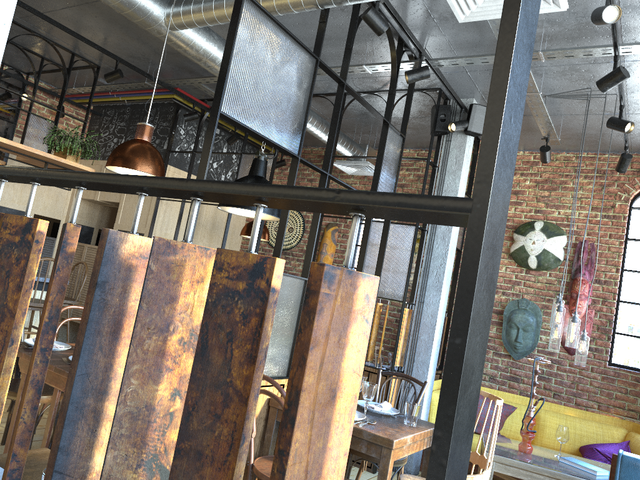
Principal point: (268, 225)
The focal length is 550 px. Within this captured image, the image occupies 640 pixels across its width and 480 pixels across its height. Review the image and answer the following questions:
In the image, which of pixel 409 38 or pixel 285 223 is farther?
pixel 409 38

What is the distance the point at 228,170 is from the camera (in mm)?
7641

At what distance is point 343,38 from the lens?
428 centimetres

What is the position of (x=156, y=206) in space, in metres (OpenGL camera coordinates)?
(-1.33, 0.23, -6.60)

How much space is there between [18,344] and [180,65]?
5271 millimetres

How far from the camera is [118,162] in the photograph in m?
3.25

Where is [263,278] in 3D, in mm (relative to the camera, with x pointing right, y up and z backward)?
(-3, -41, -432)

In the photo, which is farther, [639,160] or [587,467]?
[639,160]

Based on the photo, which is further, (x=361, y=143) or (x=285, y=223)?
(x=361, y=143)

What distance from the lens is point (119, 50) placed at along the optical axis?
18.0 feet

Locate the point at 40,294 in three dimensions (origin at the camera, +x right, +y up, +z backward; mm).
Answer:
(-2297, -698, -5584)

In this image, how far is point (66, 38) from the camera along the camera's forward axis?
17.8 ft

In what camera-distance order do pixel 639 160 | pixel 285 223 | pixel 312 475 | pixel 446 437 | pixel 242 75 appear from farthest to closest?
pixel 639 160, pixel 285 223, pixel 242 75, pixel 312 475, pixel 446 437

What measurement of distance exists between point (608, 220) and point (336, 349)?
6.08 meters

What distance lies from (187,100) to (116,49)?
94 cm

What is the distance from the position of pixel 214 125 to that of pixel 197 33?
1729 millimetres

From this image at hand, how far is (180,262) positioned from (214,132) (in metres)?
2.11

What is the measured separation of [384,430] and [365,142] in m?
4.63

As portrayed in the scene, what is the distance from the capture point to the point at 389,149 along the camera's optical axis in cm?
414

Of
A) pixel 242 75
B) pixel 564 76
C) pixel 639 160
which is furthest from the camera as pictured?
pixel 639 160

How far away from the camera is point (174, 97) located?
20.6 ft

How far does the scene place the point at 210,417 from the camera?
0.43 metres

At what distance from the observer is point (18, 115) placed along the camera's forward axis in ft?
22.4
